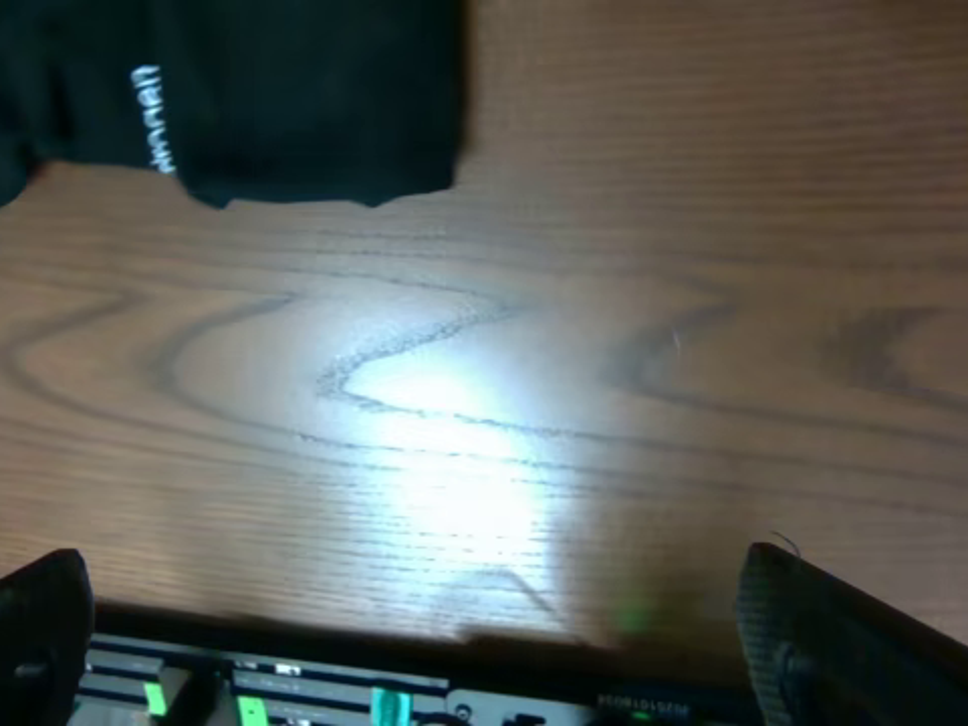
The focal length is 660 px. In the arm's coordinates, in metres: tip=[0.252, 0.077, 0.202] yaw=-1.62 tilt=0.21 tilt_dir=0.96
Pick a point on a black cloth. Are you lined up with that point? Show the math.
Black cloth: pixel (281, 99)
Going straight down, the gripper lands at: (496, 292)
Offset right in the picture ≈ -0.091 m
Offset up in the picture ≈ 0.082 m
Picture right, in the arm's axes = (cos(yaw), sin(yaw)) = (cos(-1.62), sin(-1.62)) = (-0.049, -0.999)
Picture up, in the arm's axes = (-sin(yaw), cos(yaw)) = (0.999, -0.049)
Move = offset right × picture right + offset up × picture up = -0.091 × (-0.049, -0.999) + 0.082 × (0.999, -0.049) = (0.086, 0.087) m
New position = tip + move = (0.252, 0.077) + (0.086, 0.087) = (0.338, 0.164) m
Distance to move = √(0.086² + 0.087²) = 0.122 m
Lined up (within 0.02 m)? 0.122 ≥ 0.02, so no
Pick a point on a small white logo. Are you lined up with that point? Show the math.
Small white logo: pixel (146, 79)
Going straight down, the gripper lands at: (496, 292)
Offset right in the picture ≈ -0.156 m
Offset up in the picture ≈ 0.090 m
Picture right, in the arm's axes = (cos(yaw), sin(yaw)) = (cos(-1.62), sin(-1.62)) = (-0.049, -0.999)
Picture up, in the arm's axes = (-sin(yaw), cos(yaw)) = (0.999, -0.049)
Move = offset right × picture right + offset up × picture up = -0.156 × (-0.049, -0.999) + 0.090 × (0.999, -0.049) = (0.098, 0.151) m
New position = tip + move = (0.252, 0.077) + (0.098, 0.151) = (0.350, 0.228) m
Distance to move = √(0.098² + 0.151²) = 0.180 m
Lined up (within 0.02 m)? 0.180 ≥ 0.02, so no
